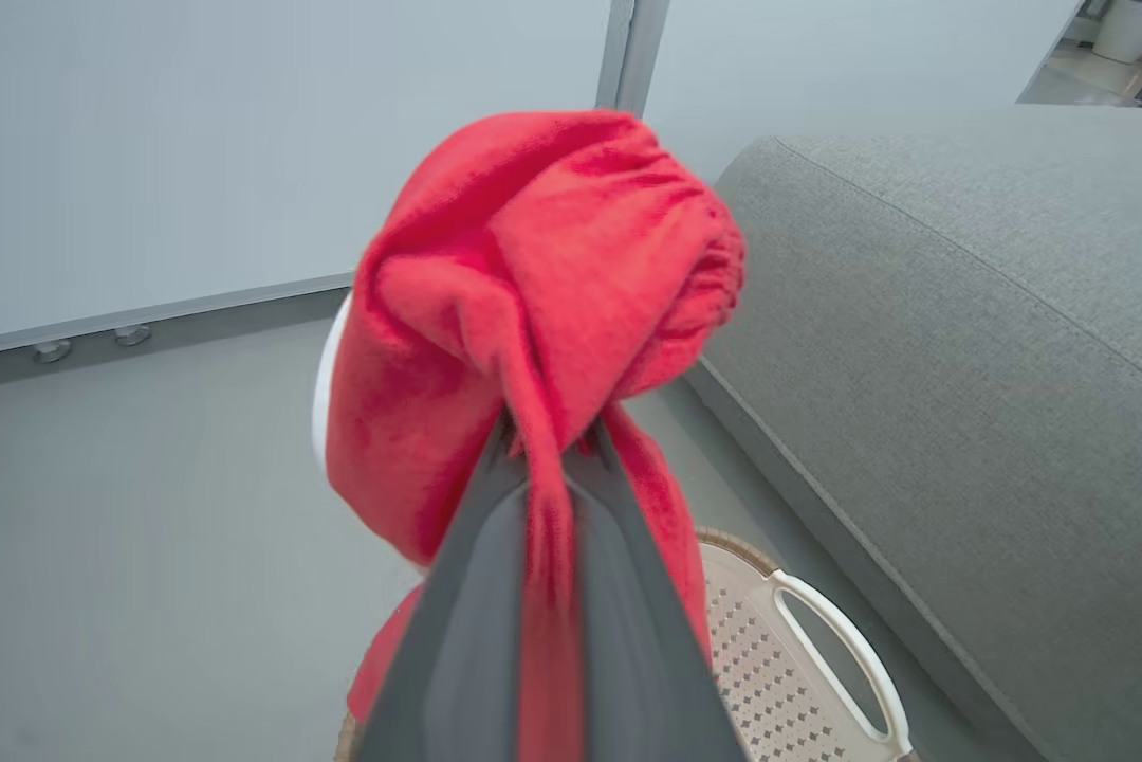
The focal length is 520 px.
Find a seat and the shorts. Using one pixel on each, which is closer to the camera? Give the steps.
Seat: at (968, 372), depth ≈ 32.5 cm
Shorts: at (533, 316), depth ≈ 8.4 cm
Comparison: 8.4 < 32.5
Answer: shorts
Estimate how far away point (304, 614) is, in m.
0.440
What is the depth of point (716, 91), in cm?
69.9
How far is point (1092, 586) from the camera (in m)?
0.279
